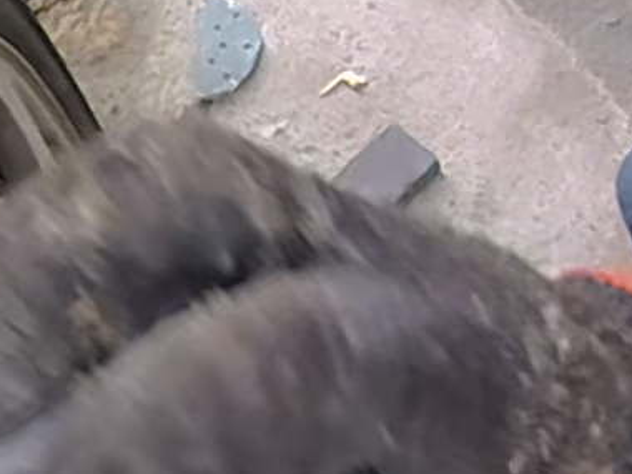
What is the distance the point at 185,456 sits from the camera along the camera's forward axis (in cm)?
10.6

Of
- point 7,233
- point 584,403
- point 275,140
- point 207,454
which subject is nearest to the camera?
point 207,454

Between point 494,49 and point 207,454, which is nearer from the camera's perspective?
point 207,454

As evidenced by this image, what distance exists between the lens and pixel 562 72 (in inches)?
41.05

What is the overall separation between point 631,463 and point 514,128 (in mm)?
889

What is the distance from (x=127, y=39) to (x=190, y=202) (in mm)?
1024

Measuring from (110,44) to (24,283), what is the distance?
3.386 feet

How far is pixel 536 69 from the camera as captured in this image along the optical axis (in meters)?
1.050

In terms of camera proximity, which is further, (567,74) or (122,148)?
(567,74)

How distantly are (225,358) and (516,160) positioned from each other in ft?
3.049

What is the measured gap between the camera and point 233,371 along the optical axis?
11.0 centimetres

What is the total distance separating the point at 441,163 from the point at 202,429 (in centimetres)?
91.7

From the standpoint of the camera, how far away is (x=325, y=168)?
1.037m

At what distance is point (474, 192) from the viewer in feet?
3.252

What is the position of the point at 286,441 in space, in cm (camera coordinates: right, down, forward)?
(-0.3, 2.4, 11.0)

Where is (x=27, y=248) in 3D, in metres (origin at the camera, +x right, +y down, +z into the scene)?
(-0.040, 0.002, 0.134)

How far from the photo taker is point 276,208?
14.6 cm

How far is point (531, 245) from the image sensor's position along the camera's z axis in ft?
3.148

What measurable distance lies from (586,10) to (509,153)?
0.204 meters

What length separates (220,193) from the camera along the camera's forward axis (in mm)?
142

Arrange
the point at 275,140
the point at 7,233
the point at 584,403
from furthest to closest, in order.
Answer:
the point at 275,140, the point at 584,403, the point at 7,233

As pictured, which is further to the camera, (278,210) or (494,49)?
(494,49)

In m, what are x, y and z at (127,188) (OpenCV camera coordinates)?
(-0.027, -0.007, 0.138)
